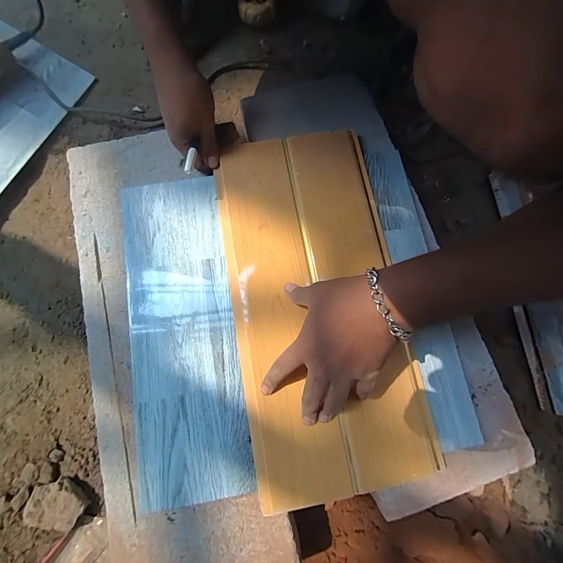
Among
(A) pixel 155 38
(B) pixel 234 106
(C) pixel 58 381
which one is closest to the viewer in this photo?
(A) pixel 155 38

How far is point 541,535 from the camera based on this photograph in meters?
0.389

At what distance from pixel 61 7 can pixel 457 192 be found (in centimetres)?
81.8

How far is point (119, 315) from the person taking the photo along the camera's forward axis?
37.2 centimetres

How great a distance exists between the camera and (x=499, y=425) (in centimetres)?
35.4

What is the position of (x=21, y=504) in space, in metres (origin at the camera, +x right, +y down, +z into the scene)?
(-0.338, 0.291, 0.378)

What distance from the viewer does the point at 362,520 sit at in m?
0.392

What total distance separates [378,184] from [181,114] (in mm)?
271

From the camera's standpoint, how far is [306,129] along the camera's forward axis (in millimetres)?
420

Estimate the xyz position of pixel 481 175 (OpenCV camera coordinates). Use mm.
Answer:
(355, -188, 515)

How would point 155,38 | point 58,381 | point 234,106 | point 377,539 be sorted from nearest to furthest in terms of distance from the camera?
point 155,38 → point 377,539 → point 58,381 → point 234,106

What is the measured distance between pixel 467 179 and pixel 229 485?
1.953 feet

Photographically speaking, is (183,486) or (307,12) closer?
(183,486)

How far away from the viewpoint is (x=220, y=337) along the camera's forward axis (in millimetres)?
359

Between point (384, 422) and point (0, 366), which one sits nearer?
point (384, 422)

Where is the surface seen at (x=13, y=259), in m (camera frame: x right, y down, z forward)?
(-0.439, -0.037, 0.476)

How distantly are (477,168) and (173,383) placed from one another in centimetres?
60.3

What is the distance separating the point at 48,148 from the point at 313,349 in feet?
1.881

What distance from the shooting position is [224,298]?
1.209ft

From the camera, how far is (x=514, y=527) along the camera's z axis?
1.286 ft

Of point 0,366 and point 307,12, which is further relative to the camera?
point 307,12

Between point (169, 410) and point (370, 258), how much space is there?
0.307 metres

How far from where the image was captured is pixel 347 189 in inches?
15.95
